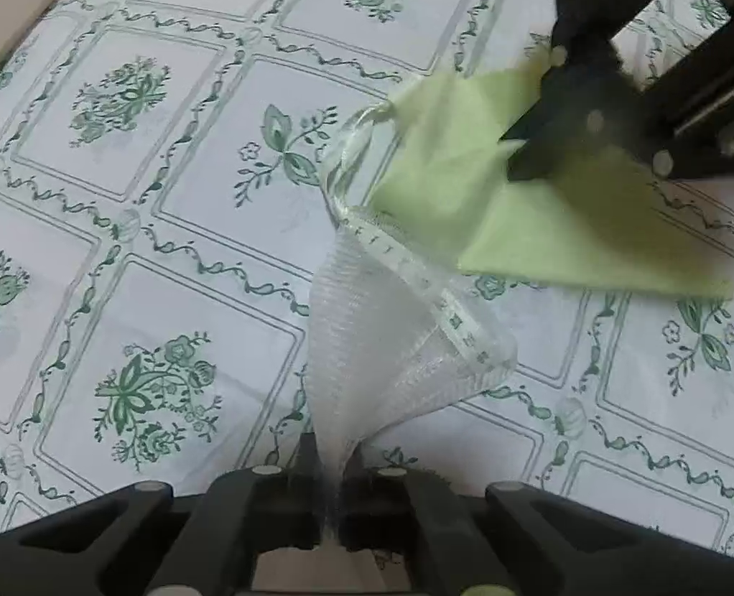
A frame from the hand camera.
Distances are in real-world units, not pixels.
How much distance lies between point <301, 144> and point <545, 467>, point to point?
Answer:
Approximately 14.5 centimeters
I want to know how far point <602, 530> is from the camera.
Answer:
Approximately 7.4 centimeters
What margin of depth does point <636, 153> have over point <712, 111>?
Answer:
Approximately 2.9 centimeters
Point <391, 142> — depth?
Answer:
Approximately 19.4 centimeters
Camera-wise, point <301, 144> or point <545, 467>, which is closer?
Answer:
Point <545, 467>
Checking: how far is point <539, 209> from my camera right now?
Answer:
Approximately 18.9 centimeters
